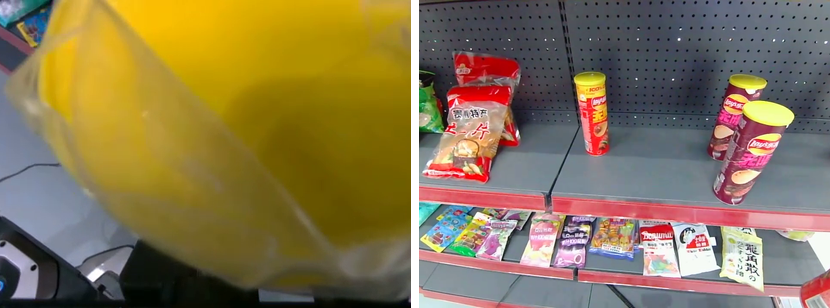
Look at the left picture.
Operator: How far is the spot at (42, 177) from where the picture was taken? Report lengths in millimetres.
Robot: 1409 millimetres
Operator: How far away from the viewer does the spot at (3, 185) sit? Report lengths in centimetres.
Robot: 143 centimetres
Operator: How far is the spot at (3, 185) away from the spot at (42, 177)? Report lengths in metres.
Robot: 0.19 metres
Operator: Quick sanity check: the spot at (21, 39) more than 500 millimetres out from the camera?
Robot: yes
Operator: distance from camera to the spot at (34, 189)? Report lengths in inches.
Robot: 55 inches
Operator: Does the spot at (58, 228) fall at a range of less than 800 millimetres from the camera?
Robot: no
